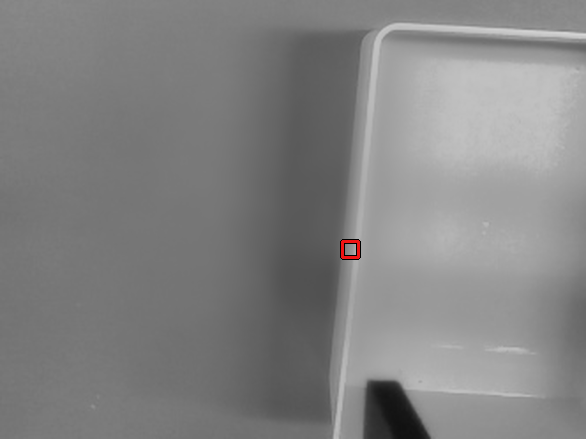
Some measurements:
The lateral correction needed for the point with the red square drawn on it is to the right.
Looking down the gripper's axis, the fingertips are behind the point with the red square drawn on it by 31.3 centimeters.
